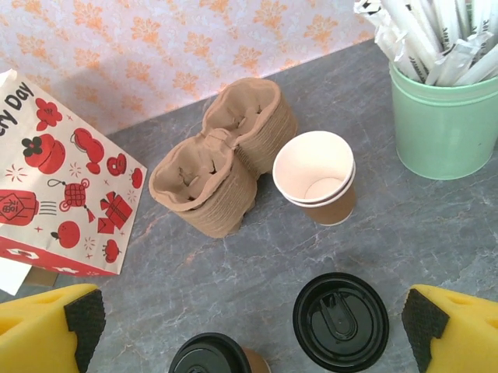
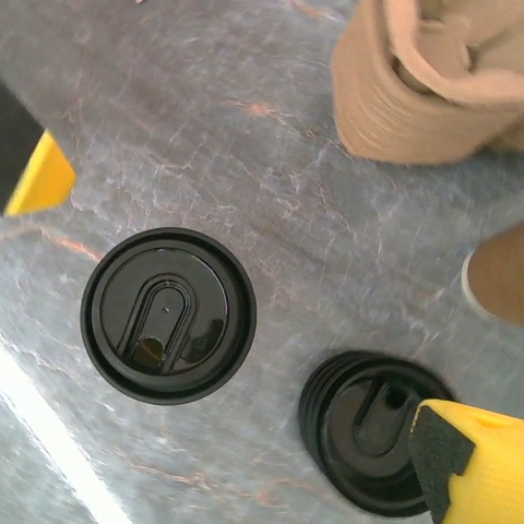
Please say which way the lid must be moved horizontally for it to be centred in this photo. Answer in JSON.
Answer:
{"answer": "right"}
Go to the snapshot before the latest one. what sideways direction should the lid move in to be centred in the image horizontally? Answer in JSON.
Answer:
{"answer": "left"}
